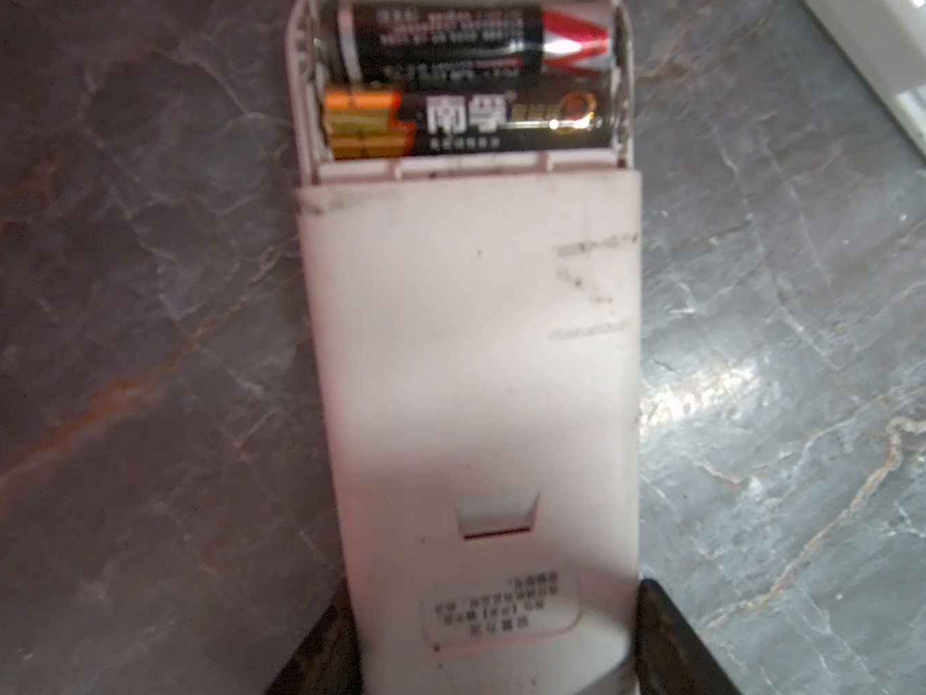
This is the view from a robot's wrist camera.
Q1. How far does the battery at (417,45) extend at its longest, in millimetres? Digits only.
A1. 41

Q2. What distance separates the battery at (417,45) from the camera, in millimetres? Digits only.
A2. 68

